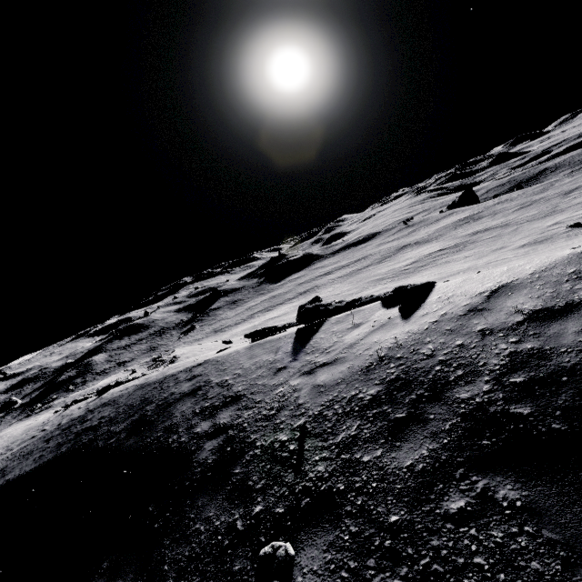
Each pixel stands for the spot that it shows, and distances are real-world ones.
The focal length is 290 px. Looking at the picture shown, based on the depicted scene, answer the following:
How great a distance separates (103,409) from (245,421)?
961 cm

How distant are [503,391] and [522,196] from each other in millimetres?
90751

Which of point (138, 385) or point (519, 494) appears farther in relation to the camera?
point (138, 385)

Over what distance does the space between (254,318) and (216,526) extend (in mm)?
63861

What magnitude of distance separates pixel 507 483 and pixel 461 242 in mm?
58252

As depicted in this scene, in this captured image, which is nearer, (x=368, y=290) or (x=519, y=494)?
(x=519, y=494)

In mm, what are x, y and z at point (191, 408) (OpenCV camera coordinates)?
(-2596, 3070, 7586)

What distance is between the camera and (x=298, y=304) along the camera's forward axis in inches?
2328

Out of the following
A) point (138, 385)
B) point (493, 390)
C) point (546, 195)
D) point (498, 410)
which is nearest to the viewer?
point (498, 410)

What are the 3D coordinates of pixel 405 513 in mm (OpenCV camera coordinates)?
(1039, 2025, 2650)

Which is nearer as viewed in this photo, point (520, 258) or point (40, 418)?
point (40, 418)

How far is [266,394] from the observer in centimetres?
649

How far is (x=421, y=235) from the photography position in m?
79.9

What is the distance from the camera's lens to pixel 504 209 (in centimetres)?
6644

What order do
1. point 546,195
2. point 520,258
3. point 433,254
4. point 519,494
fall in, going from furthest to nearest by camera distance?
point 546,195, point 433,254, point 520,258, point 519,494

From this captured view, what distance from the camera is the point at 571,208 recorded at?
43.3 m

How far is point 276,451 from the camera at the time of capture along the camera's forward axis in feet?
14.4

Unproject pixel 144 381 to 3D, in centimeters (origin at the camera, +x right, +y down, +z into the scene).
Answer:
(-681, 420, 1350)

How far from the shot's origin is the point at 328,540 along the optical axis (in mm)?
2814

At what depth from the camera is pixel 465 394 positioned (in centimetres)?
338

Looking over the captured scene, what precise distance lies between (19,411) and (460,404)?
111 meters

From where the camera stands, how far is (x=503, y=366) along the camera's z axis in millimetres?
3412

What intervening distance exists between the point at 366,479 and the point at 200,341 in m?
69.6
